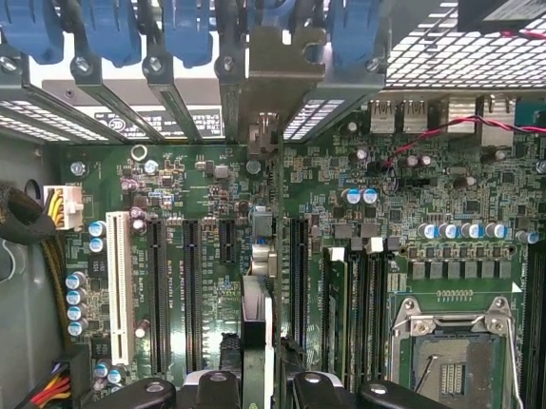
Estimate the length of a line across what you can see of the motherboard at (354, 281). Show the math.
Real size ≈ 27.1 cm
Edge pixels: (69, 300), (526, 270)
Size in the image = sqrt((526 - 69)^2 + (300 - 270)^2) = 458 px
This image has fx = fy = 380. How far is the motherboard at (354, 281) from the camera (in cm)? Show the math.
Distance from the camera = focal length * real size / size in the image = 380 * 27.1 / 458 = 22.5 cm
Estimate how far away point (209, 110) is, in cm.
14.7
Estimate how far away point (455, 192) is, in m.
0.218
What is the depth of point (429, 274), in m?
0.221
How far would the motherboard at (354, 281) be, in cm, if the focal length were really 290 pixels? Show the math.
Distance from the camera = focal length * real size / size in the image = 290 * 27.1 / 458 = 17.2 cm
